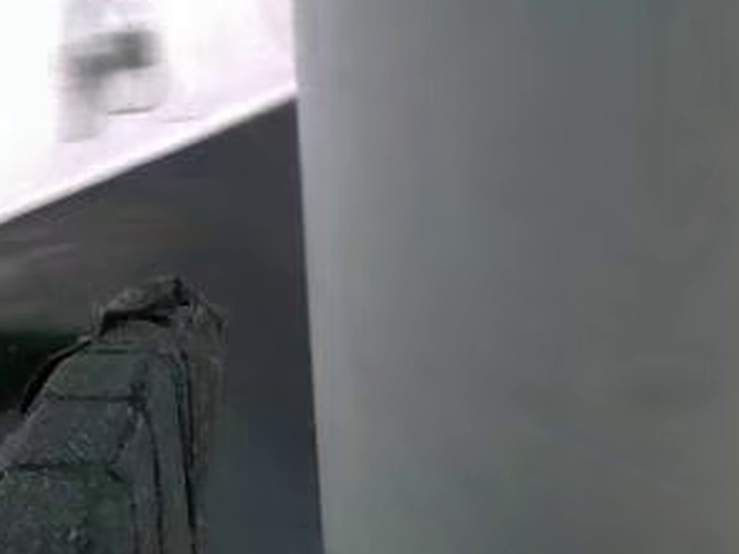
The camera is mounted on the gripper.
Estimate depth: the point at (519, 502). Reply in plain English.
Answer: Along the camera's viewing axis, the point at (519, 502) is 5.5 centimeters out.
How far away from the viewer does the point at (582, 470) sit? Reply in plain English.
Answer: The z-distance from the camera to the point at (582, 470) is 5.3 centimeters.
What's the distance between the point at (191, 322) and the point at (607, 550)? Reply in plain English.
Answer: A string stretched from the point at (191, 322) to the point at (607, 550) would measure 4.9 centimeters.
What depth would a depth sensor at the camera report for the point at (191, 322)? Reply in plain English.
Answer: The point at (191, 322) is at a depth of 9.4 centimeters.
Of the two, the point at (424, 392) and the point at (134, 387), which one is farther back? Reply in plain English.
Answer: Between the point at (424, 392) and the point at (134, 387), the one lying at greater depth is the point at (134, 387).
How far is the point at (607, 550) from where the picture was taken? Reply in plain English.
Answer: From where the picture was taken, the point at (607, 550) is about 5.5 centimeters away.
